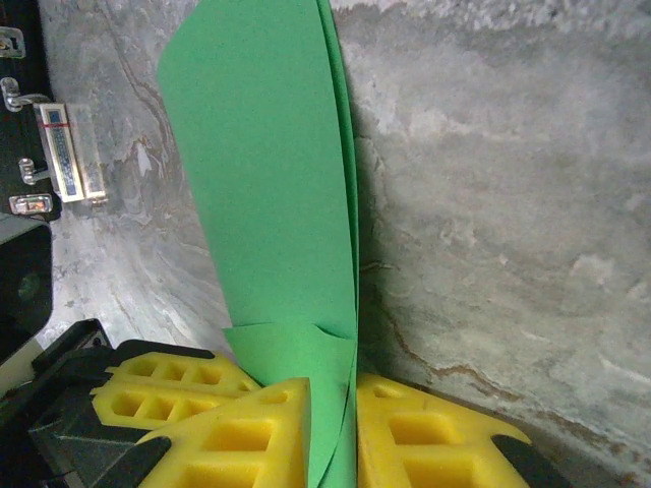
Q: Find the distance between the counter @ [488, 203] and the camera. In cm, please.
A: 6.8
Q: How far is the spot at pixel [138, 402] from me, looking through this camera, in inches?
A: 5.5
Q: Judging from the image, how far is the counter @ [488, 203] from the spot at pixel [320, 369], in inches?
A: 2.9
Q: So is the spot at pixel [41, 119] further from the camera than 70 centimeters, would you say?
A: No.
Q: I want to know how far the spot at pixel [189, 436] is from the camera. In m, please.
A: 0.064
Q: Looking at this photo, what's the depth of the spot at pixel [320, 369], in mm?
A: 119
